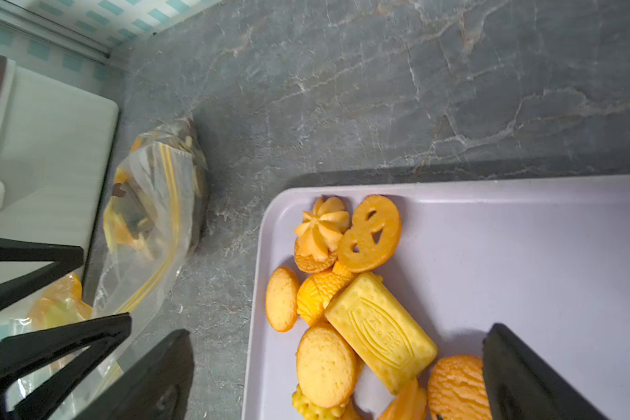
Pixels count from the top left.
Is the gripper to the left of the tray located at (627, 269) in the image? Write 1 for yes and 0 for no. 1
Along the gripper's forward direction, how far do the fingertips have left to the tray? Give it in m. 0.041
